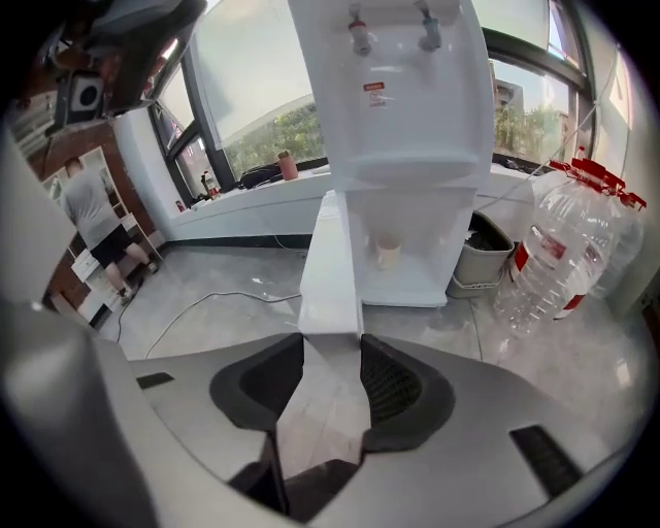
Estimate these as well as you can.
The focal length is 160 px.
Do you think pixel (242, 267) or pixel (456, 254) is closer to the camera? pixel (456, 254)
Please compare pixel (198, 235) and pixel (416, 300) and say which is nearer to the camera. pixel (416, 300)
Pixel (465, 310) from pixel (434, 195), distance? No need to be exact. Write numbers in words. forty-one centimetres
